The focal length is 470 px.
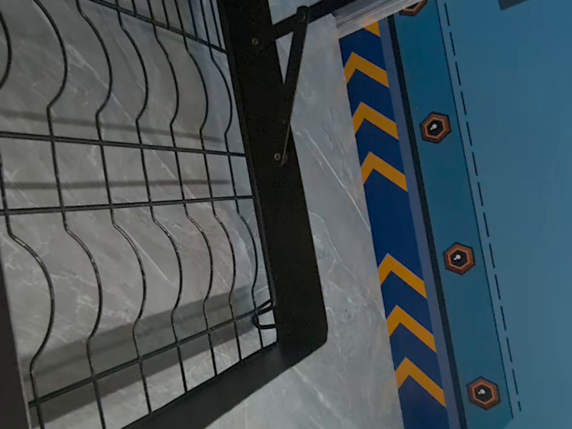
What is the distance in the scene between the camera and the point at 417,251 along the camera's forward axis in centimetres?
80.9

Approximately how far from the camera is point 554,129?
74.2cm

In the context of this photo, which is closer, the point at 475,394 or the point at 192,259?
the point at 192,259

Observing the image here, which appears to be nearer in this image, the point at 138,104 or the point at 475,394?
the point at 138,104

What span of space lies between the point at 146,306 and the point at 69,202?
86 mm

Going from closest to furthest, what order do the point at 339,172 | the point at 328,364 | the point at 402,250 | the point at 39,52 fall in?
the point at 39,52, the point at 328,364, the point at 339,172, the point at 402,250

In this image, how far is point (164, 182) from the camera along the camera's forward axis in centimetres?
35.4

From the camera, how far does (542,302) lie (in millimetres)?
736

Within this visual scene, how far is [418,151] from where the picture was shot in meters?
0.818

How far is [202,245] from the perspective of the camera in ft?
1.255

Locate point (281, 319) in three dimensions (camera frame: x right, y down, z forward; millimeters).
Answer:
(-7, 90, 425)

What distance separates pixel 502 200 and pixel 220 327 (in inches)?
21.82

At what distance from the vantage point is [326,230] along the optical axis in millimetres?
622

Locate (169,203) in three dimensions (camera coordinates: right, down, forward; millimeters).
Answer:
(-91, -7, 354)

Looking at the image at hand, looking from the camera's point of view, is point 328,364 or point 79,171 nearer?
point 79,171

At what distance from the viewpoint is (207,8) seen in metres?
0.458

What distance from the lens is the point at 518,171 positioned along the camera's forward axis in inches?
29.82

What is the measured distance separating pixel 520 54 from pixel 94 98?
2.173ft

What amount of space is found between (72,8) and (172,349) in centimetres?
22.8

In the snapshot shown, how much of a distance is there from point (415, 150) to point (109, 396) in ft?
2.163

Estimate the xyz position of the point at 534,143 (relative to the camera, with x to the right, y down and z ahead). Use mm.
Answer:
(345, -90, 751)

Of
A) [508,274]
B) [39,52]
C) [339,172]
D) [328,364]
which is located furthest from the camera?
[508,274]

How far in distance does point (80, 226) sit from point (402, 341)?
651 millimetres
